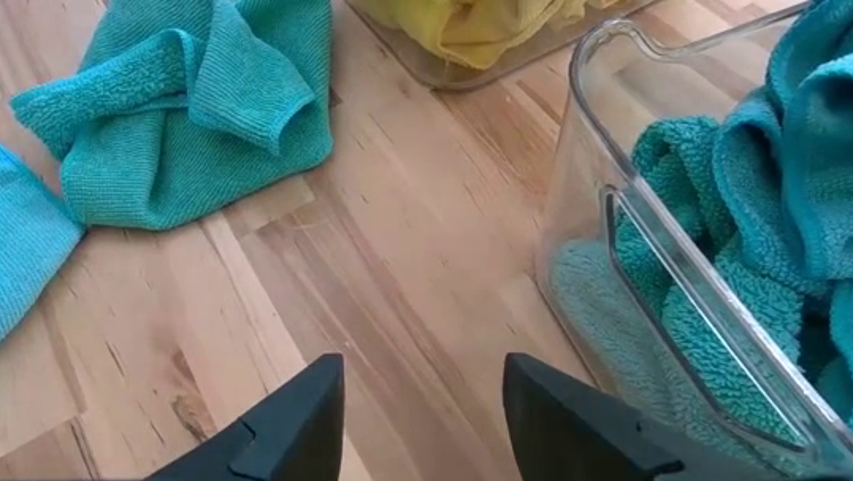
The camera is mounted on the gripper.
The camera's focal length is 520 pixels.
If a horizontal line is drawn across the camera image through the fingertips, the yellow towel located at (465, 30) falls above it.
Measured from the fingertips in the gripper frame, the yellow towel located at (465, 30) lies 1.3 inches right, 3.4 inches up and 7.8 inches forward.
